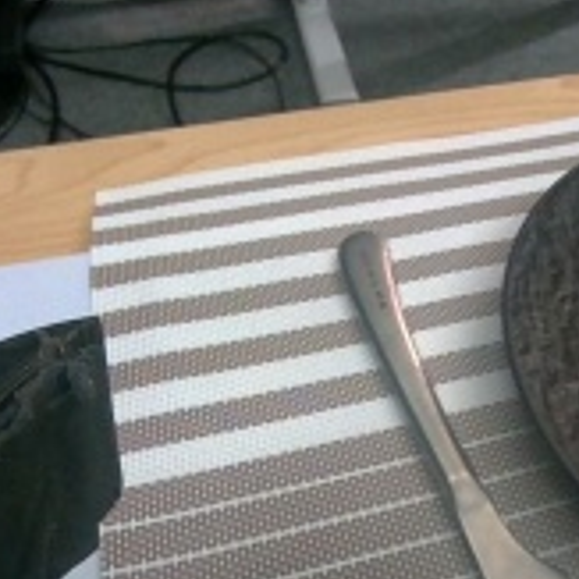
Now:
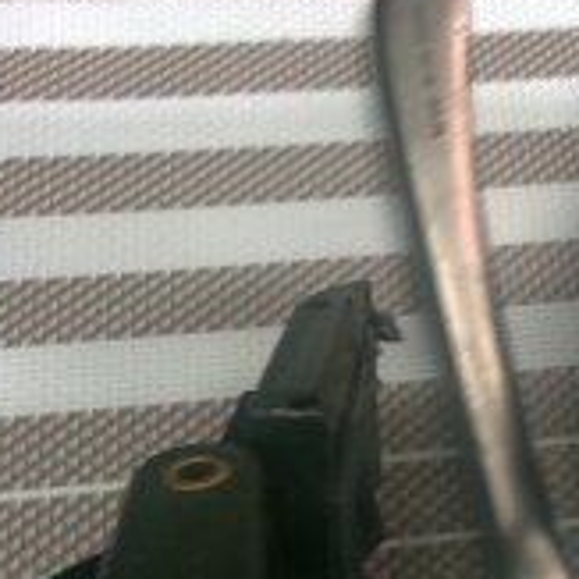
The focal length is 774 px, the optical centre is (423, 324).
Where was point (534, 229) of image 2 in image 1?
[441, 348]
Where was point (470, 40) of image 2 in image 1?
[392, 263]
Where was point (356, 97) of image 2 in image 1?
[337, 299]
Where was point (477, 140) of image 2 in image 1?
[404, 310]
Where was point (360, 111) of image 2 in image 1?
[340, 306]
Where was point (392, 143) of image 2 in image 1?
[360, 318]
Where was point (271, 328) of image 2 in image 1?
[312, 414]
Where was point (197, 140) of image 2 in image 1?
[256, 332]
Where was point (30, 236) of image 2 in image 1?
[176, 389]
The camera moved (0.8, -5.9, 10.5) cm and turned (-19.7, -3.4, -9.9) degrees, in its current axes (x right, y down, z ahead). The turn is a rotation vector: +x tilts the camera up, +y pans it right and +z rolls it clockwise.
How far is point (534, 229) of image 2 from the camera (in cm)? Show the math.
Same point in image 1: (441, 348)
Lens distortion: small
Without the rotation = (441, 348) rotated by (19.7, 3.4, 9.9) degrees = (509, 82)
Parallax in y = 82 − 229 = -147 px
Pixels from centre = 82 − 324 = -242 px
Depth = (focal length × move down − pixels from centre × move ahead) ÷ parallax = (774 × (-5.9) − (-242) × 10.5) ÷ (-147) = (-4566.6 − (-2541)) ÷ (-147) = -2025.6 ÷ (-147) = 13.8 cm
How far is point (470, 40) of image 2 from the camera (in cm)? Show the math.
Same point in image 1: (392, 263)
Lens distortion: small
Without the rotation = (392, 263) rotated by (19.7, 3.4, 9.9) degrees = (474, -23)
Parallax in y = -23 − 40 = -63 px
Pixels from centre = -23 − 324 = -347 px
Depth = (focal length × move down − pixels from centre × move ahead) ÷ parallax = (774 × (-5.9) − (-347) × 10.5) ÷ (-63) = (-4566.6 − (-3643.5)) ÷ (-63) = -923.1 ÷ (-63) = 14.7 cm
